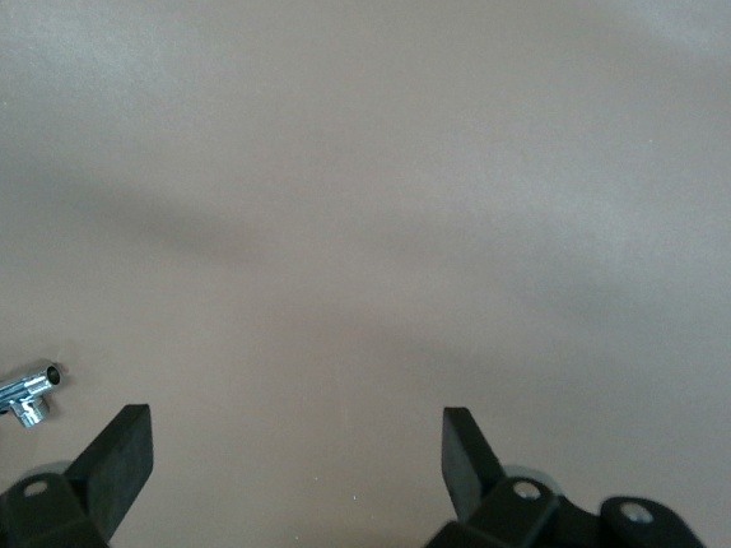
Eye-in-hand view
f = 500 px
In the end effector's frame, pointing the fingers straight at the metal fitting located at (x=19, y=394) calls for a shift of 211 millimeters to the left and 59 millimeters down.
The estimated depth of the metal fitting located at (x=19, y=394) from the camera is 351 millimeters.
